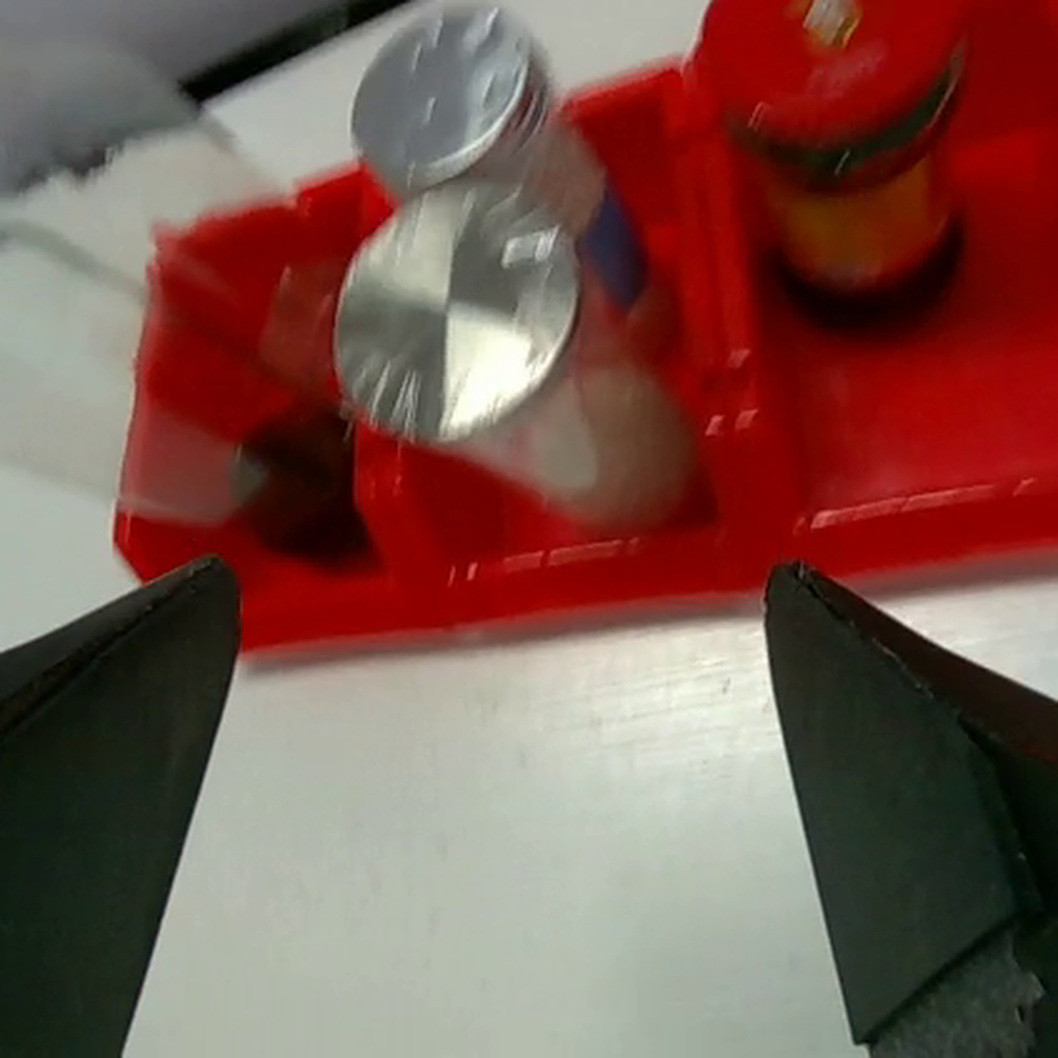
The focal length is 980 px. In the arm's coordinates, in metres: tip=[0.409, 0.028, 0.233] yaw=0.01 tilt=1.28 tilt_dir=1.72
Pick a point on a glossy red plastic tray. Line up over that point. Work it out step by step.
Glossy red plastic tray: at (1019, 418)
Spot straight below the gripper: (785, 729)
Error right in the picture ≈ 0.087 m
Error up in the picture ≈ 0.097 m
Picture right, in the arm's axes = (cos(yaw), sin(yaw)) = (cos(0.01), sin(0.01)) = (1.000, 0.010)
Picture up, in the arm's axes = (-sin(yaw), cos(yaw)) = (-0.010, 1.000)
Move = error right * picture right + error up * picture up = 0.087 * (1.000, 0.010) + 0.097 * (-0.010, 1.000) = (0.086, 0.098) m
New position = tip + move = (0.409, 0.028) + (0.086, 0.098) = (0.495, 0.126) m
Length of the move = sqrt(0.086^2 + 0.098^2) = 0.130 m
Lined up before the move (within 0.02 m)? 0.130 >= 0.02, so no
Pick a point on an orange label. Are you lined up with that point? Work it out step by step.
Orange label: at (851, 238)
Spot straight below the gripper: (785, 729)
Error right in the picture ≈ 0.046 m
Error up in the picture ≈ 0.133 m
Picture right, in the arm's axes = (cos(yaw), sin(yaw)) = (cos(0.01), sin(0.01)) = (1.000, 0.010)
Picture up, in the arm's axes = (-sin(yaw), cos(yaw)) = (-0.010, 1.000)
Move = error right * picture right + error up * picture up = 0.046 * (1.000, 0.010) + 0.133 * (-0.010, 1.000) = (0.045, 0.133) m
New position = tip + move = (0.409, 0.028) + (0.045, 0.133) = (0.454, 0.161) m
Length of the move = sqrt(0.045^2 + 0.133^2) = 0.140 m
Lined up (within 0.02 m)? 0.140 >= 0.02, so no
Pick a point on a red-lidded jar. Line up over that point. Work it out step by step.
Red-lidded jar: at (829, 56)
Spot straight below the gripper: (785, 729)
Error right in the picture ≈ 0.051 m
Error up in the picture ≈ 0.148 m
Picture right, in the arm's axes = (cos(yaw), sin(yaw)) = (cos(0.01), sin(0.01)) = (1.000, 0.010)
Picture up, in the arm's axes = (-sin(yaw), cos(yaw)) = (-0.010, 1.000)
Move = error right * picture right + error up * picture up = 0.051 * (1.000, 0.010) + 0.148 * (-0.010, 1.000) = (0.050, 0.149) m
New position = tip + move = (0.409, 0.028) + (0.050, 0.149) = (0.459, 0.177) m
Length of the move = sqrt(0.050^2 + 0.149^2) = 0.157 m
Lined up before the move (within 0.02 m)? 0.157 >= 0.02, so no
